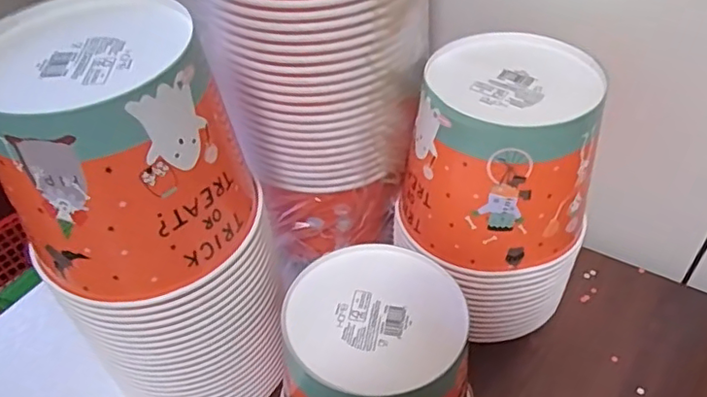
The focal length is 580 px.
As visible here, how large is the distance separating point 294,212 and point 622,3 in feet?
1.184

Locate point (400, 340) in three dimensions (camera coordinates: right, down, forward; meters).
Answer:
(0.032, 0.099, 0.396)

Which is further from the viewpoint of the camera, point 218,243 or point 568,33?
point 568,33

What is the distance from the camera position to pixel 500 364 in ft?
1.672

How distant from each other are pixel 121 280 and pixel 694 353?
19.14 inches

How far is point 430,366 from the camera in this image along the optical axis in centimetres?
36.8

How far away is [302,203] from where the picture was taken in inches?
20.09

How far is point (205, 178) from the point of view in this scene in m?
0.346

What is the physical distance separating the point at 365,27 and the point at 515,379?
31.6 cm

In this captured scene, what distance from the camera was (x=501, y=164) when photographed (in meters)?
0.417

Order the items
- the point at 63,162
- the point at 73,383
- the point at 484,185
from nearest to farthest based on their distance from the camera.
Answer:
the point at 63,162 → the point at 484,185 → the point at 73,383

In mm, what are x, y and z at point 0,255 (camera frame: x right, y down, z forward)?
(-631, 104, 1008)

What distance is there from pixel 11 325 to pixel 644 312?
0.626 metres

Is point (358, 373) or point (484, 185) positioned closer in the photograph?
point (358, 373)

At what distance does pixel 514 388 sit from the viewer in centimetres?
49.3

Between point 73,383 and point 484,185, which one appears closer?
point 484,185

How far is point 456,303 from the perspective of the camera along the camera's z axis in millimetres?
402

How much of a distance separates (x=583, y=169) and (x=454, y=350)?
0.173 m

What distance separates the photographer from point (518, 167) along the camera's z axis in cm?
41.5

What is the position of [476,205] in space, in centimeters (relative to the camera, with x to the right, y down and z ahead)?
(9.2, 0.7, 44.1)

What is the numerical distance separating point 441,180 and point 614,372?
0.786 ft

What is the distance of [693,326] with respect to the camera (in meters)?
0.540

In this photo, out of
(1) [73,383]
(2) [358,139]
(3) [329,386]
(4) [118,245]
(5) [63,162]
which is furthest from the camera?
(1) [73,383]
